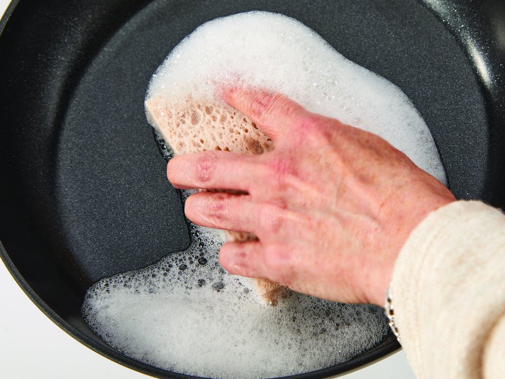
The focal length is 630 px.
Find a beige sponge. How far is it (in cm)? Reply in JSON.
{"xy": [211, 136], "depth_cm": 31.4}
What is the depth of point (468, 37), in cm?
35.5
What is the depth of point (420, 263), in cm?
21.9
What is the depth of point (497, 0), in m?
0.345
